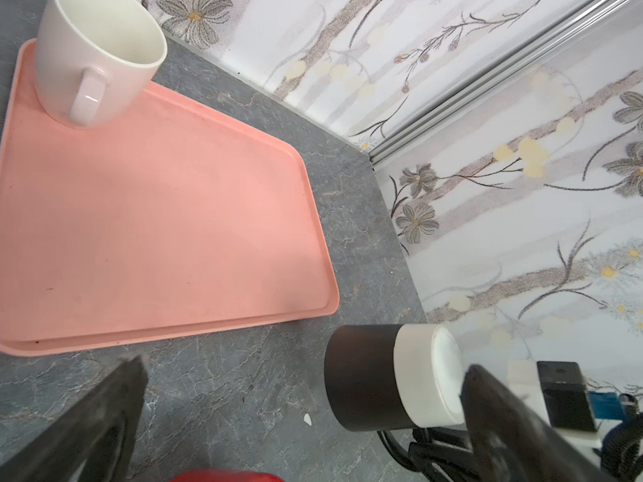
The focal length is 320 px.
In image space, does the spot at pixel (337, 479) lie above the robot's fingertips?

No.

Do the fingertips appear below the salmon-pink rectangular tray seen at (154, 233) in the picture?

Yes.

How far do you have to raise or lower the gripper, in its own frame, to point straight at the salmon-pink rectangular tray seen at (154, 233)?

7.8 centimetres down.

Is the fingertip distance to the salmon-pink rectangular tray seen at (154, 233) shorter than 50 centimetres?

Yes.

